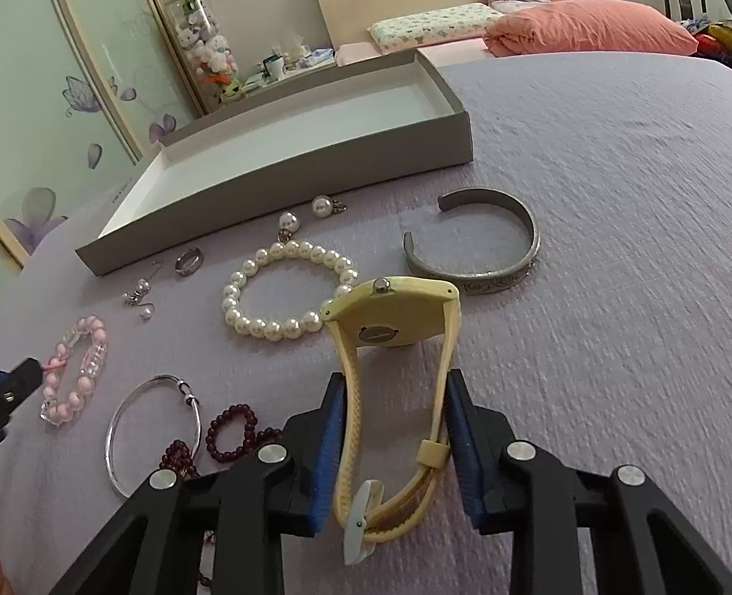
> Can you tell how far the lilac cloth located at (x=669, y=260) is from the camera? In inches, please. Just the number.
5.0
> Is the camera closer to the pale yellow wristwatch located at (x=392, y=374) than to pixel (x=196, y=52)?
yep
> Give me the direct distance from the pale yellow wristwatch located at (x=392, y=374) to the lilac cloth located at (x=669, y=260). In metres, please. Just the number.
0.137
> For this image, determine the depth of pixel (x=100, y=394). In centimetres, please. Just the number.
17.6
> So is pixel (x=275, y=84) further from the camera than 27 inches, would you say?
yep
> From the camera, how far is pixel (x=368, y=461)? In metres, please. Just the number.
0.118
